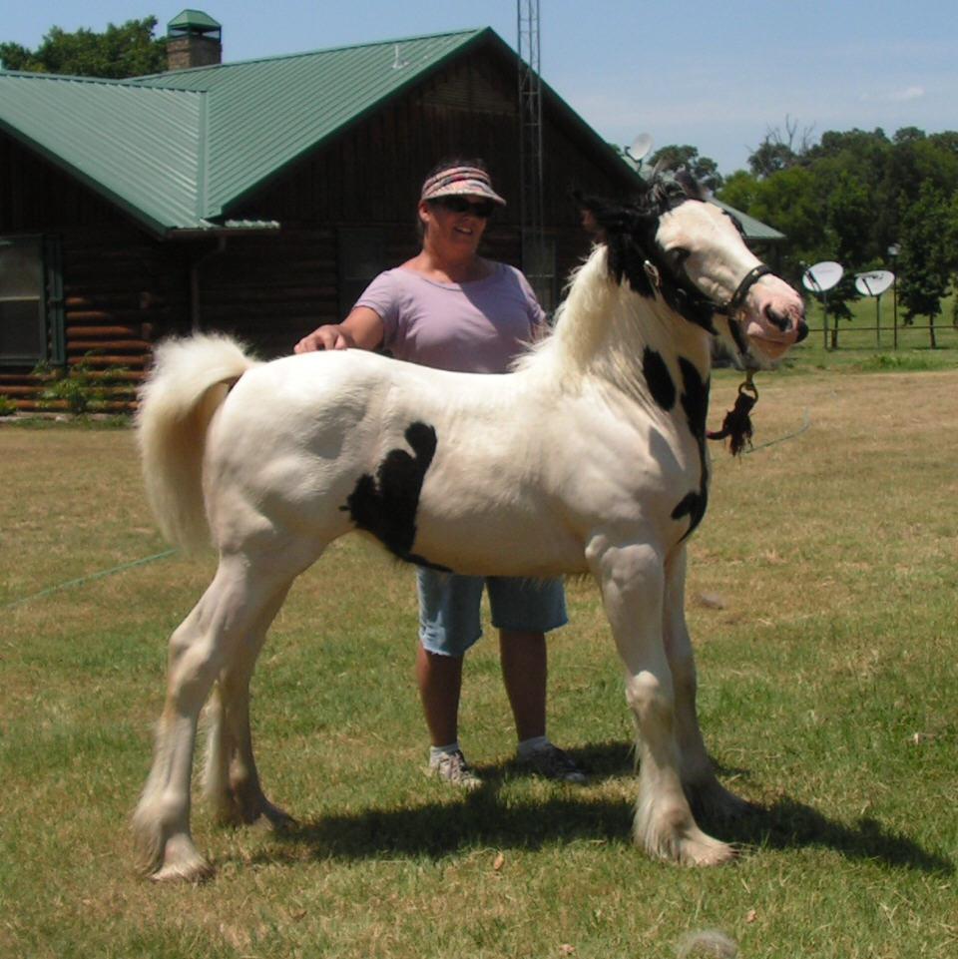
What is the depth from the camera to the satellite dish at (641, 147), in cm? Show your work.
Edge pixels: (651, 135), (632, 159)
Physical size across the view ~ 27.0 cm
Apparent size = sqrt((651 - 632)**2 + (159 - 135)**2) = 31 px
Focal length ~ 1370 px
Distance from the camera = focal length * physical size / apparent size = 1370 * 27.0 / 31 = 1193.2 cm
